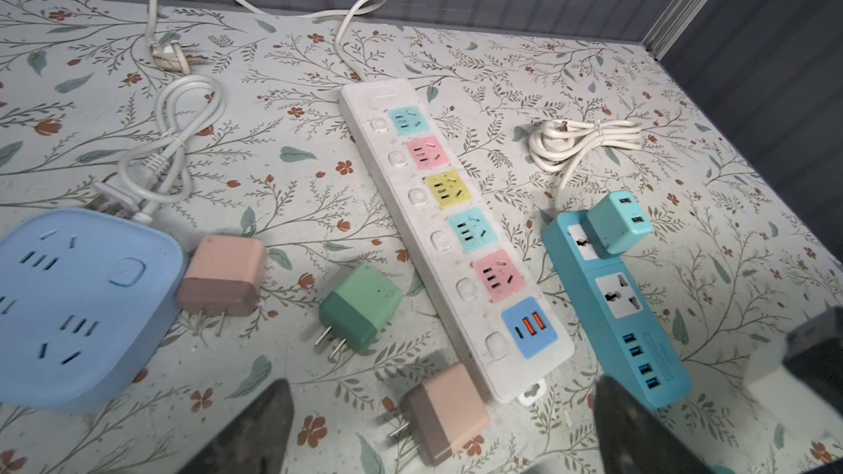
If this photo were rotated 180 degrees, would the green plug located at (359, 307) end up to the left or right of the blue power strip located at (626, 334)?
Right
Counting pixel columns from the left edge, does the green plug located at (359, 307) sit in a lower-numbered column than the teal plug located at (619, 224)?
Yes
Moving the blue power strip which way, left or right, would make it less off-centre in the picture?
Left
